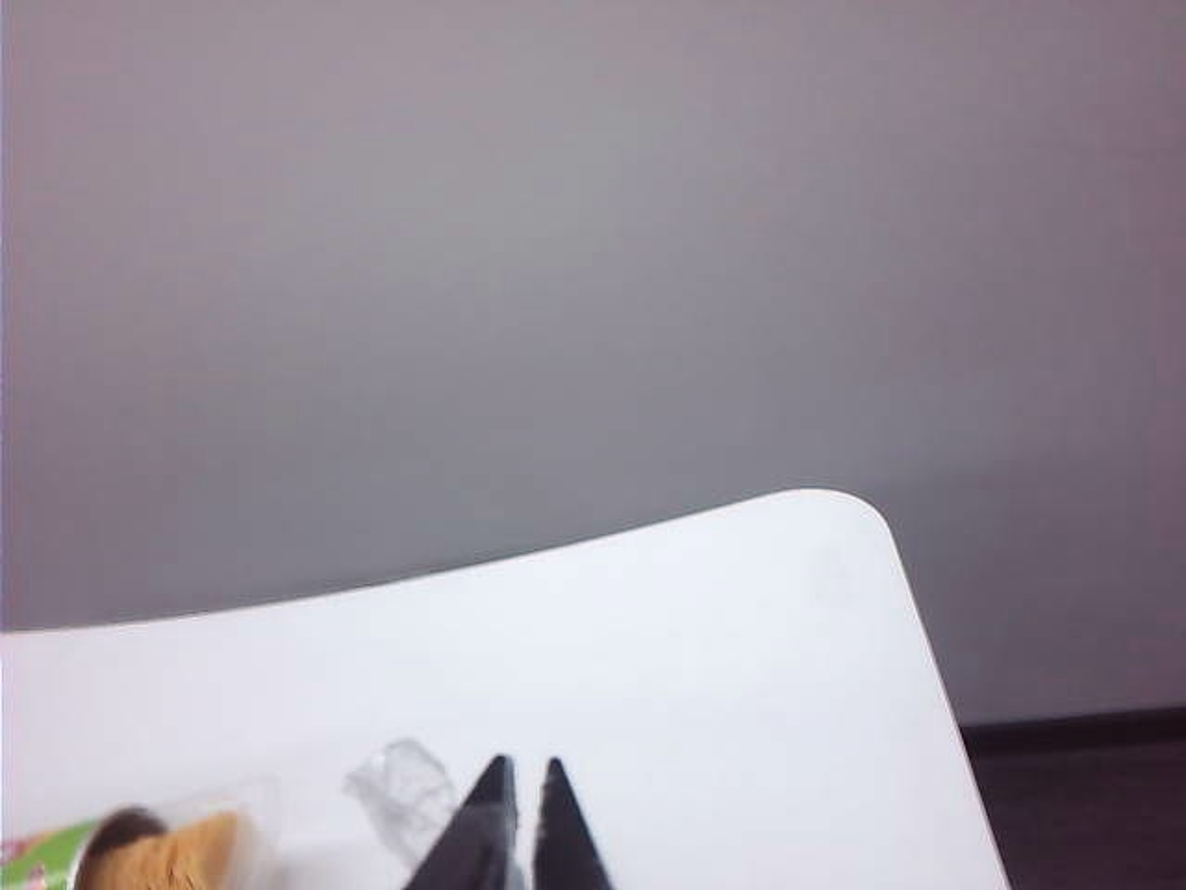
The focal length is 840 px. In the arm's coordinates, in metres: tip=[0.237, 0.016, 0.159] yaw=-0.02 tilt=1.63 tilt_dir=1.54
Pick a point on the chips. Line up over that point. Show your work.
Chips: at (176, 857)
Going straight down, the gripper lands: below the picture
Offset right in the picture ≈ -0.212 m
Offset up in the picture ≈ 0.142 m
Picture right, in the arm's axes = (cos(yaw), sin(yaw)) = (cos(-0.02), sin(-0.02)) = (1.000, -0.020)
Picture up, in the arm's axes = (-sin(yaw), cos(yaw)) = (0.020, 1.000)
Move = offset right · picture right + offset up · picture up = -0.212 · (1.000, -0.020) + 0.142 · (0.020, 1.000) = (-0.209, 0.146) m
Goal = tip + move = (0.237, 0.016) + (-0.209, 0.146) = (0.028, 0.162) m
Length of the move = √((-0.209)² + 0.146²) = 0.255 m
Lined up to begin with (within 0.02 m)? 0.255 ≥ 0.02, so no
